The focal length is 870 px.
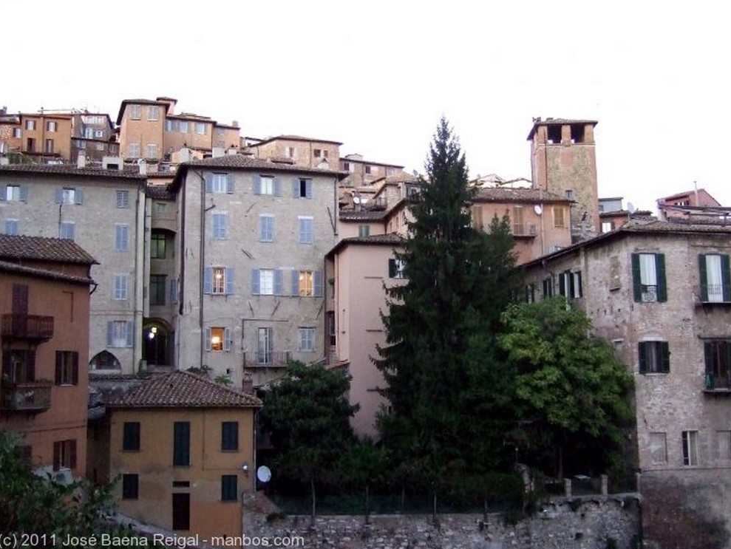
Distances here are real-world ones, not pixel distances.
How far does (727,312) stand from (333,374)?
55.1 ft

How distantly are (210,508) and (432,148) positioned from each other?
18.2 metres

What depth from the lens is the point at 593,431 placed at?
33356mm

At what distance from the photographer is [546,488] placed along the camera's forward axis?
34.4 meters

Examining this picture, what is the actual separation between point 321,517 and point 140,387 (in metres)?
9.20

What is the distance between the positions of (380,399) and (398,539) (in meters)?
10.7

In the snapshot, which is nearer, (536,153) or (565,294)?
(565,294)

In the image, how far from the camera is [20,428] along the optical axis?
2851cm

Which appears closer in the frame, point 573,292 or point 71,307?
point 71,307

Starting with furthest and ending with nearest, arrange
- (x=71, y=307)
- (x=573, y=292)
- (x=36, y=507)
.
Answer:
1. (x=573, y=292)
2. (x=71, y=307)
3. (x=36, y=507)

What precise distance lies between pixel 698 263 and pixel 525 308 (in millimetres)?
7244

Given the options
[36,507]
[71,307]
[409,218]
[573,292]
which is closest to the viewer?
[36,507]

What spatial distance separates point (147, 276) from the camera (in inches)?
1956

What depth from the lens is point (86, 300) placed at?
109 ft

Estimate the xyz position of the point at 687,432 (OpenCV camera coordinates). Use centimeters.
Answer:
(1283, 630, 3476)

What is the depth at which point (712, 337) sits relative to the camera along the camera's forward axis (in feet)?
116

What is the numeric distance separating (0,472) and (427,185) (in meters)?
28.1

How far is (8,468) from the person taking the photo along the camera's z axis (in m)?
13.1

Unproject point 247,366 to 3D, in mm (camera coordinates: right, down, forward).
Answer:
(-6393, 4985, 47521)

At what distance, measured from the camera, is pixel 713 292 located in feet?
117

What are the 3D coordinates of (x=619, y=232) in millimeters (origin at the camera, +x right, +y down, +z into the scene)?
(10237, -1701, 35281)

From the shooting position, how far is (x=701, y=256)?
117 feet

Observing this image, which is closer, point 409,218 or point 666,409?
point 666,409
